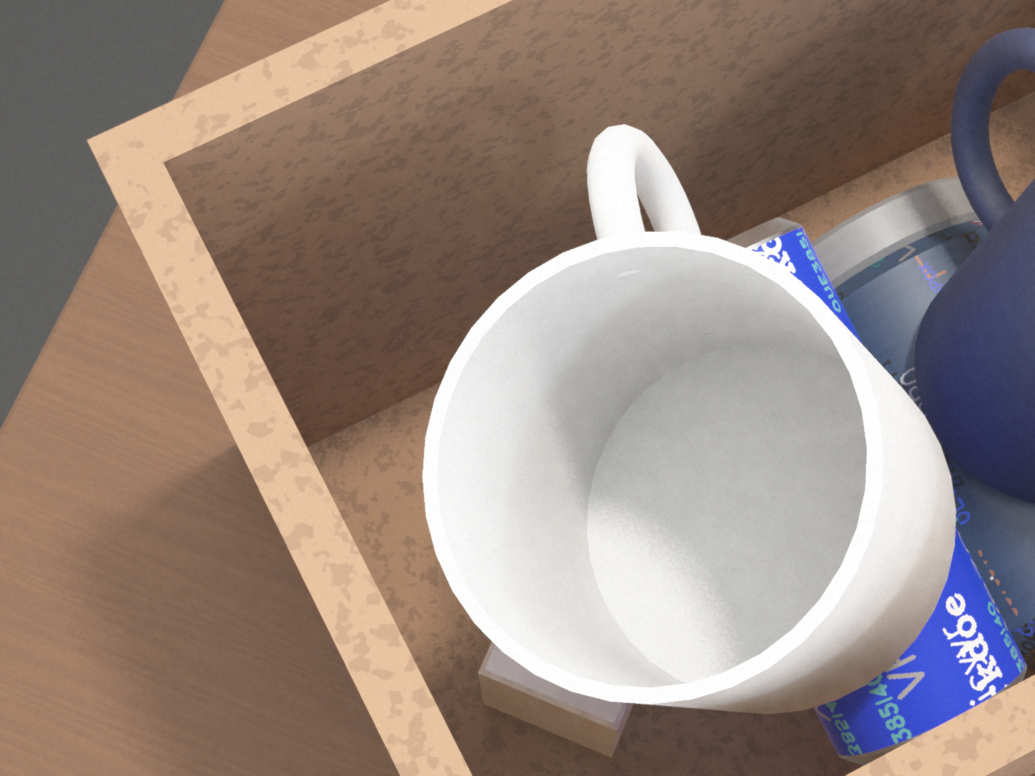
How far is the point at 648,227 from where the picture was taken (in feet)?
2.013

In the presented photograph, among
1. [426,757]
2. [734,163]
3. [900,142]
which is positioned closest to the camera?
[426,757]

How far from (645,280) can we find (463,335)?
0.191 m

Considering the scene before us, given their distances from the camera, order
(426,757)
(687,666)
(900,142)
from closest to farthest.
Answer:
1. (426,757)
2. (687,666)
3. (900,142)

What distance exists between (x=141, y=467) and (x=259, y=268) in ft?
0.516

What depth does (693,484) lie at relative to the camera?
502mm

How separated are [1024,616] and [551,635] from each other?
0.163 m

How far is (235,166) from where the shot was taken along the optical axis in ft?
1.485

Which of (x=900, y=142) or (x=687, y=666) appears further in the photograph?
(x=900, y=142)

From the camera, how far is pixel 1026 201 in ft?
1.587

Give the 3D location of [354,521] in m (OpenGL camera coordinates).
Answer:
(-0.050, -0.041, -0.634)

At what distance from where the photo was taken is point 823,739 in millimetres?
611

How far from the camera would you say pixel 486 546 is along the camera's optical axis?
1.420 ft

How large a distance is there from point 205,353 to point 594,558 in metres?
0.128

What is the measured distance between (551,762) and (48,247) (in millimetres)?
941

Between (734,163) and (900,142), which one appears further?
(900,142)

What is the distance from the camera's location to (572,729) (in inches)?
23.28

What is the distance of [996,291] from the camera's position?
493 millimetres

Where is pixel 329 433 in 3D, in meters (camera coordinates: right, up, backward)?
(-0.058, -0.014, -0.640)

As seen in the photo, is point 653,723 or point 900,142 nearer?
point 653,723

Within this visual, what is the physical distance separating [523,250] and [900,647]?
0.168m

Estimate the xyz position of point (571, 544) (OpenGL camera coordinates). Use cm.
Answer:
(1.3, -3.7, -49.4)

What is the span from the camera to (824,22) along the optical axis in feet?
1.773
